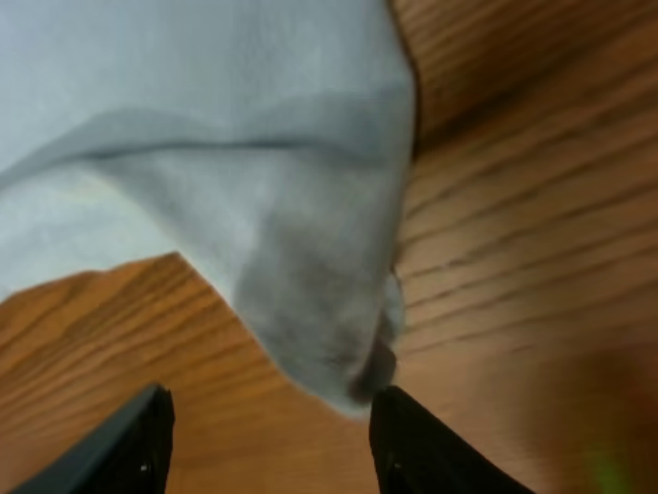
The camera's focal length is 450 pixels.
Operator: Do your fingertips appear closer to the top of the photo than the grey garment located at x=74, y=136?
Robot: No.
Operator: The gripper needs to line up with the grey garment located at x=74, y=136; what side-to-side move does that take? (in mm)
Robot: Left: 67 mm.
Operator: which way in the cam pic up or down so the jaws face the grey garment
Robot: Up.
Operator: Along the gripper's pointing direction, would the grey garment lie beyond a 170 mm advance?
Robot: No.
